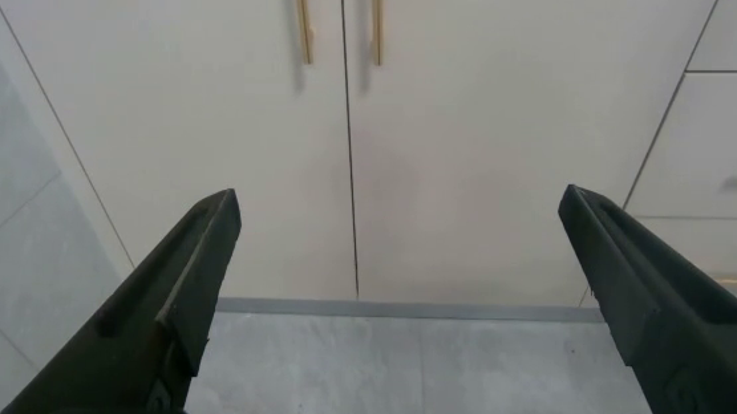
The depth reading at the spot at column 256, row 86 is 21.7 inches.
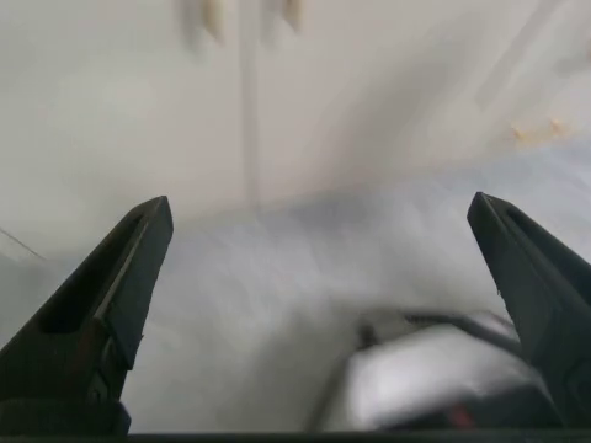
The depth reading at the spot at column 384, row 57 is 20.8 inches.
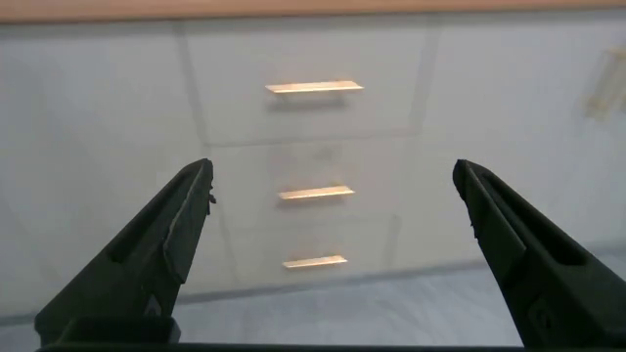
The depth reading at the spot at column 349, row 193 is 28.0 inches.
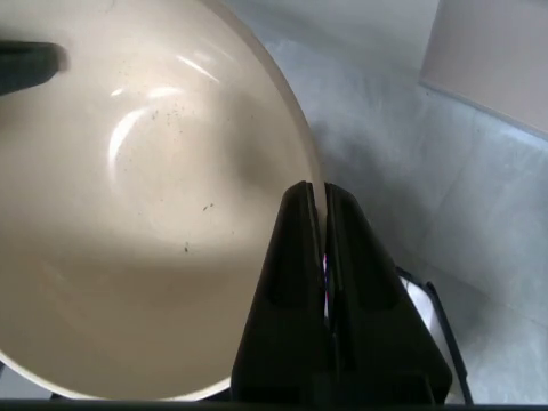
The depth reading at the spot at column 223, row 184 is 7.2 inches.
